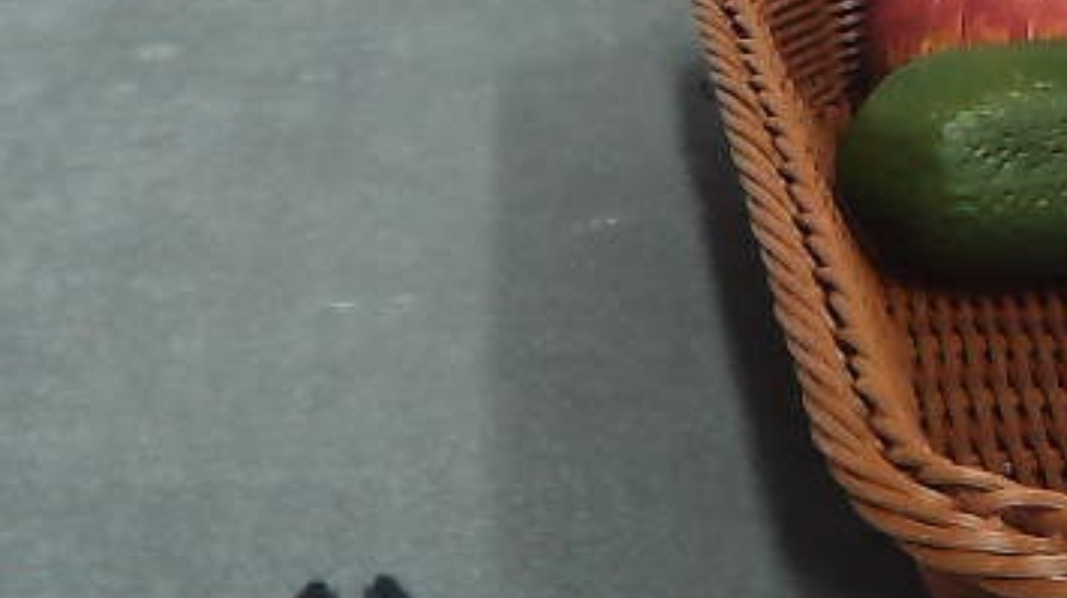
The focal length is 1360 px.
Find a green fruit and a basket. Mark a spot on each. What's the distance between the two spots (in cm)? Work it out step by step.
Green fruit: pixel (1023, 157), depth ≈ 32.9 cm
Basket: pixel (975, 413), depth ≈ 31.9 cm
Offset in the image plane ≈ 6.2 cm
Depth offset = 32.9 − 31.9 = 1.0 cm
Total distance = √(offset in the image plane² + depth offset²) = √(6.2² + 1.0²) = 6.3 cm
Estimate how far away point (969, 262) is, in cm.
34.6
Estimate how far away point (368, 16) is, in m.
0.612
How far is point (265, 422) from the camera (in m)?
0.368
